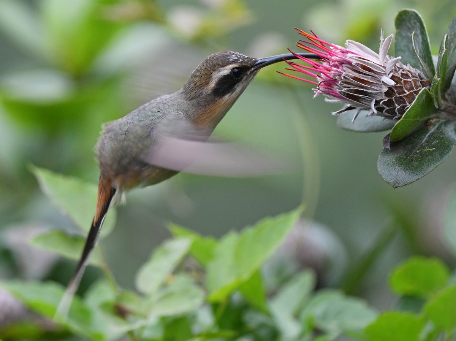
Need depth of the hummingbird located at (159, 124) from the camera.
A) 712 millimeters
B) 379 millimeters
B)
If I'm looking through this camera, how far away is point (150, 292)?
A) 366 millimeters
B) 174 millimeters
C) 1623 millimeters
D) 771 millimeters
A)
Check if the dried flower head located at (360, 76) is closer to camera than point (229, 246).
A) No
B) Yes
B)
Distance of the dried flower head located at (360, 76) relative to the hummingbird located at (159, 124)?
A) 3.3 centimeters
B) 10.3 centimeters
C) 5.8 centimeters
B)
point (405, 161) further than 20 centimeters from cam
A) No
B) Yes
B)
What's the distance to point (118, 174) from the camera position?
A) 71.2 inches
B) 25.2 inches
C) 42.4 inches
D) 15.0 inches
D)
